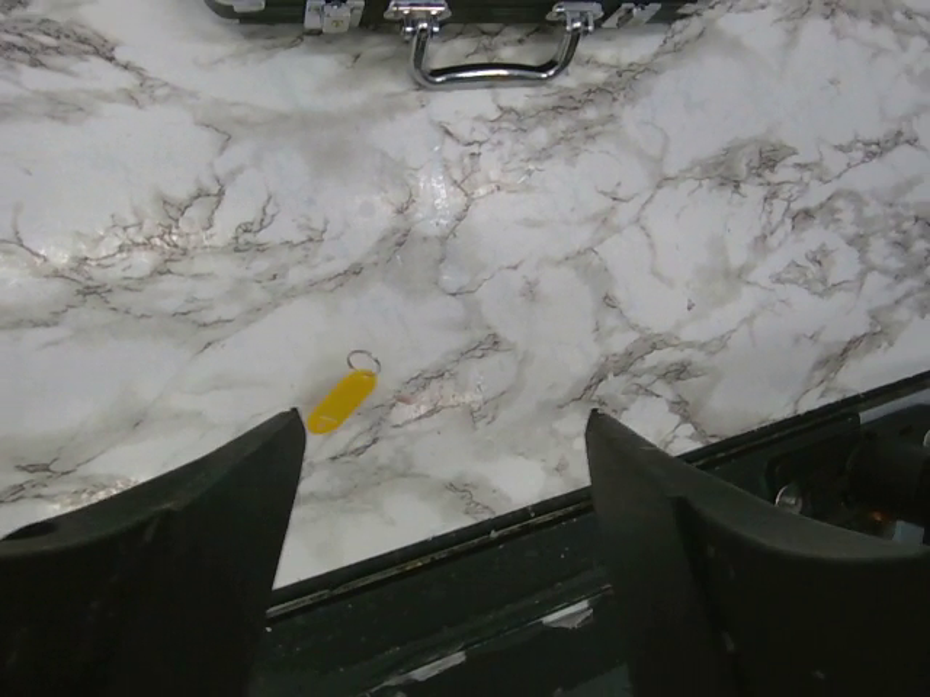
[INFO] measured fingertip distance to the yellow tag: 7.5 inches
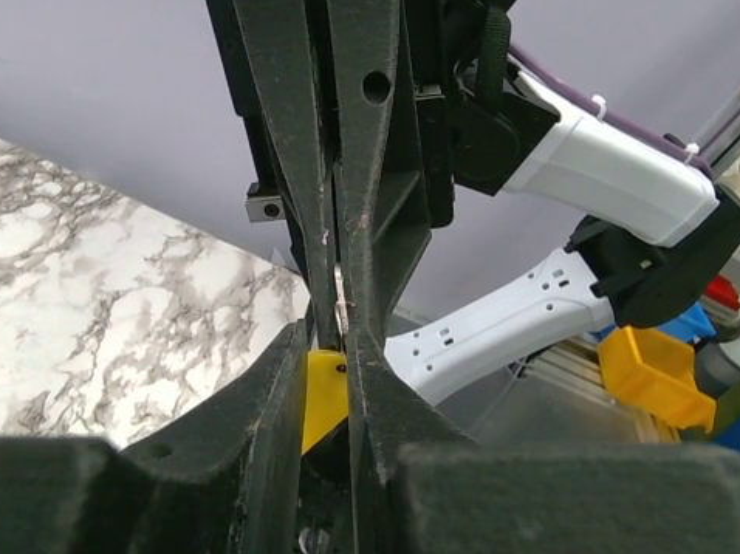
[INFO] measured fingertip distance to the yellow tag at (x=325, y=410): 0.9 inches
